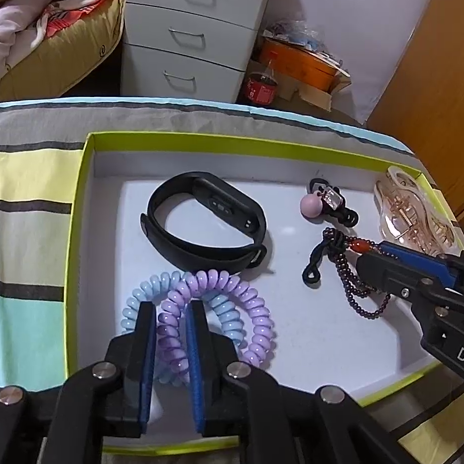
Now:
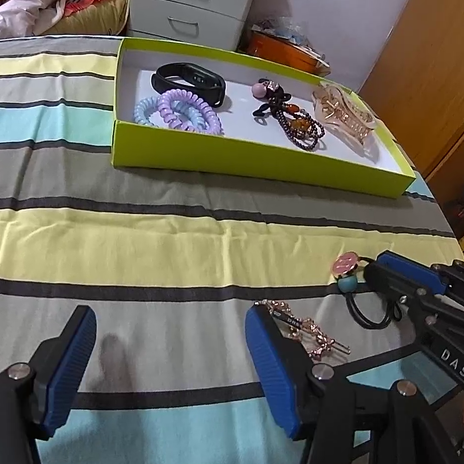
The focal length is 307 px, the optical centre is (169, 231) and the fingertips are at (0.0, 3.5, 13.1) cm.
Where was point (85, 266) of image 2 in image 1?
out of view
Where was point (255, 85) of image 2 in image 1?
[305, 196]
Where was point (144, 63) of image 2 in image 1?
[131, 169]
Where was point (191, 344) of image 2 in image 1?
out of view
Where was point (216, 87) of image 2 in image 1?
[251, 231]
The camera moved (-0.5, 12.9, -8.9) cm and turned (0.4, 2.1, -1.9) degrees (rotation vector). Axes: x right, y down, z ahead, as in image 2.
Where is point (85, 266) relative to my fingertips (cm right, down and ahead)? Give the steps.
In image 1: out of view, so can't triangulate
Depth by eye: about 14.9 cm
Right of the camera: about -4.2 cm
Down from the camera: about 1.8 cm
Offset = (right, down, depth) - fingertips = (-4.2, 1.8, 14.9) - (0.0, 3.5, 13.1) = (-4.2, -1.7, 1.8) cm
Between the fingers? no
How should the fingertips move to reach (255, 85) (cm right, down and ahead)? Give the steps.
In image 1: (305, 196)
Lens distortion: too large to triangulate
Depth by eye: about 27.4 cm
Right of the camera: about 8.6 cm
Down from the camera: about -14.7 cm
Offset = (right, down, depth) - fingertips = (8.6, -14.7, 27.4) - (0.0, 3.5, 13.1) = (8.6, -18.2, 14.3) cm
Between the fingers? no
